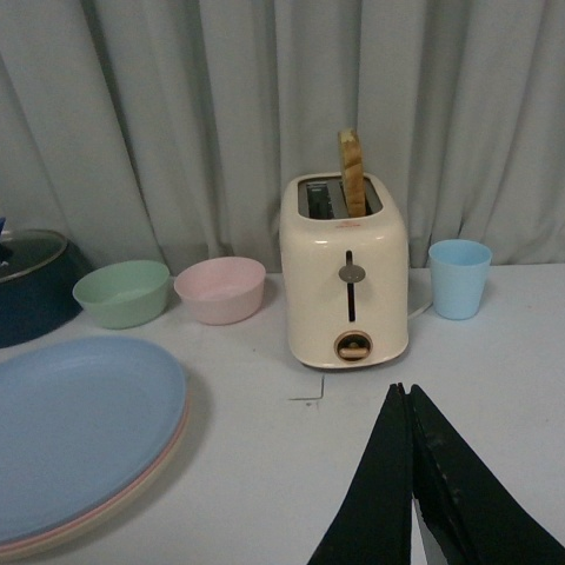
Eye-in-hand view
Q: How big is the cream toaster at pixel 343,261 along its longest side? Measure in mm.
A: ~194 millimetres
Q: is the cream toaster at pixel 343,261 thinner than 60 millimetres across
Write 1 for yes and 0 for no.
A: 0
